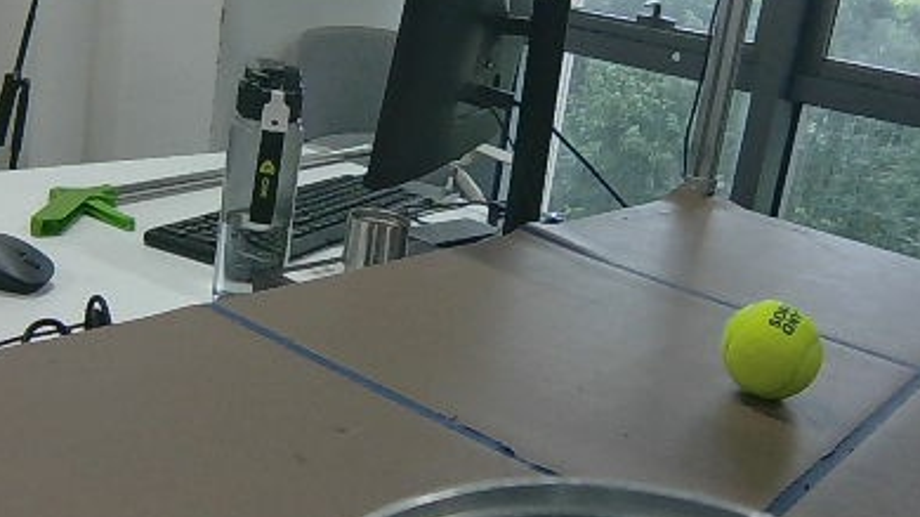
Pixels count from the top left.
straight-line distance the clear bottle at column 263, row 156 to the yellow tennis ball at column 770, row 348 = 0.506 metres
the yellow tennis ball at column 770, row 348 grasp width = 0.065 metres
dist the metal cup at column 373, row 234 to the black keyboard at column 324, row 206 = 0.440 metres
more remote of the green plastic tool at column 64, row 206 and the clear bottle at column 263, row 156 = The green plastic tool
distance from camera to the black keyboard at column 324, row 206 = 1.416 metres
